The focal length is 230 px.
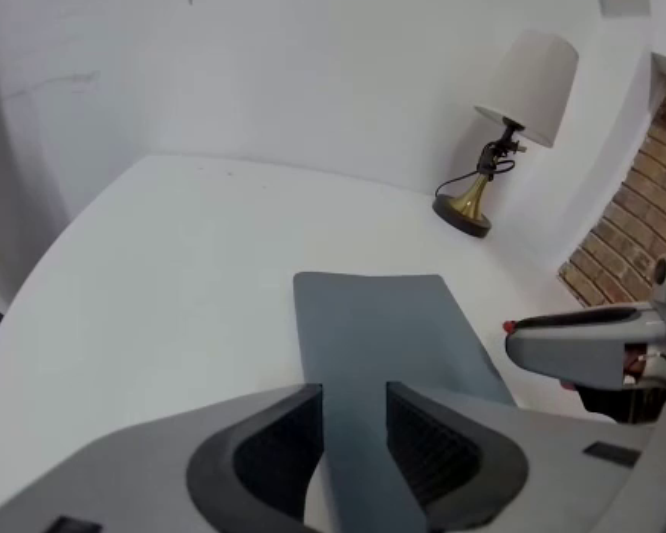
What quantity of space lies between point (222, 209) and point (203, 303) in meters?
0.14

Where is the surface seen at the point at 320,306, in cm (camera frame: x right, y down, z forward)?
(-1.0, 3.0, 17.1)

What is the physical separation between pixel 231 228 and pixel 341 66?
0.33 metres

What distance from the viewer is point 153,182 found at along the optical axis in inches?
10.61

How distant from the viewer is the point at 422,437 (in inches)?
2.85

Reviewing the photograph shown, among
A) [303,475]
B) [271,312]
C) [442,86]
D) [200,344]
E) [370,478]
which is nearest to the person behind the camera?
[303,475]

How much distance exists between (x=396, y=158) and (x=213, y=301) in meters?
0.44

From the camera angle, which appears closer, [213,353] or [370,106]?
[213,353]

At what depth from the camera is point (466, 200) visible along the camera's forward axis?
1.345ft

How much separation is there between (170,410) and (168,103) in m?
0.45

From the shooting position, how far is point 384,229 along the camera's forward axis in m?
0.31

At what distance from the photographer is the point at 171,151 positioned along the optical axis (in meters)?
0.35

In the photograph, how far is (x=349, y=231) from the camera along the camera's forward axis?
0.29 metres

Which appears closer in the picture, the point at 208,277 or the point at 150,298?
the point at 150,298

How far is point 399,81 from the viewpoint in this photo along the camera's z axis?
340 mm

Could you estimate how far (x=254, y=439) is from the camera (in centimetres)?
5.7

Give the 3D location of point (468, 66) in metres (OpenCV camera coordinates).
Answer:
(0.257, -0.398, 0.320)

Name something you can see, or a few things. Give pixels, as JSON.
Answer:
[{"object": "notebook", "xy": [390, 332]}]
